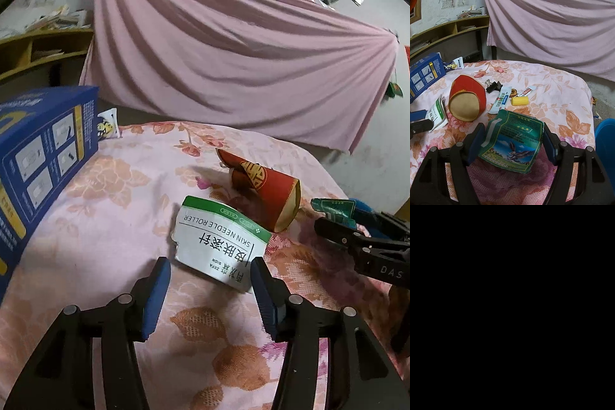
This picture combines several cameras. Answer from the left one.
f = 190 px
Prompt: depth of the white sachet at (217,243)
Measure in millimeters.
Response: 121 millimeters.

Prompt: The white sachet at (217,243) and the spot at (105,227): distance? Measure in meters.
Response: 0.082 meters.

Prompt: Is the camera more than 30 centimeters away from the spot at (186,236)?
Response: No.

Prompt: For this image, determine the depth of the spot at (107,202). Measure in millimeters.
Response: 144 millimeters.

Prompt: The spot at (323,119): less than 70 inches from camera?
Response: Yes.

